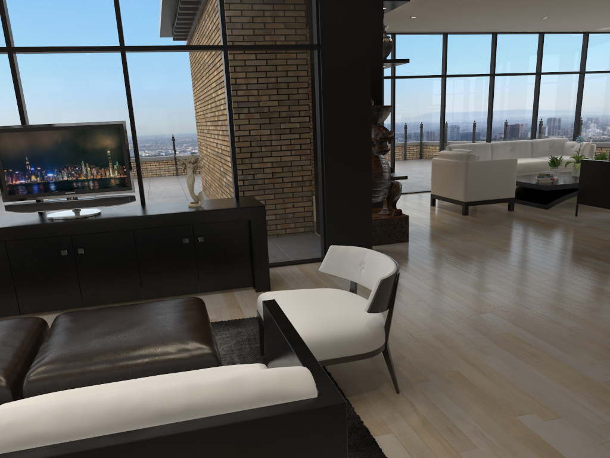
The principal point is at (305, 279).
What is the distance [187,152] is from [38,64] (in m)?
1.36

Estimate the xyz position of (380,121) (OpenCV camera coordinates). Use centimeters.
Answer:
(84, -175, 584)

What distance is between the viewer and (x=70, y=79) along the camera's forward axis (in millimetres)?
4389

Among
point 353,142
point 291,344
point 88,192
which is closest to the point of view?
point 291,344

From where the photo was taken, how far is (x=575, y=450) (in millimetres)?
2240

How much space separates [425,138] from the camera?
9.62m

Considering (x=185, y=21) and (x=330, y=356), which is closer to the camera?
(x=330, y=356)

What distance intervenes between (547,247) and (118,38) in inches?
181

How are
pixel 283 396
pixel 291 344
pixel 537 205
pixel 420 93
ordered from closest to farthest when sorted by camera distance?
pixel 283 396, pixel 291 344, pixel 537 205, pixel 420 93

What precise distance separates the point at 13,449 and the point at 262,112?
4214mm

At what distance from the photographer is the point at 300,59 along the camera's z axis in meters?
4.83

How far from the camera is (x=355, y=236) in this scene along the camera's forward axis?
17.5 ft

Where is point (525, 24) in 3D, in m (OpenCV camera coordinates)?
(3.64, -4.20, 8.69)

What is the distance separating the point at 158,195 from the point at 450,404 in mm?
3323

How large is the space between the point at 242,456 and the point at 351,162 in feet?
13.9

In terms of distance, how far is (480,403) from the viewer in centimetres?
263

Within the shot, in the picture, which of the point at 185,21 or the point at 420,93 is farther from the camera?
the point at 420,93

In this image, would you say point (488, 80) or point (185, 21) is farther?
point (488, 80)

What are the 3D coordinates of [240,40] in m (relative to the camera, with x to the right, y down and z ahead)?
(-0.57, -2.12, 4.66)

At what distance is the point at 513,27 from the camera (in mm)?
8877

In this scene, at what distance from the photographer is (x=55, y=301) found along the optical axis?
416 cm

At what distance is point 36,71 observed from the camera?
4.31m

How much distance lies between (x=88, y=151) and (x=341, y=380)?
2.74m
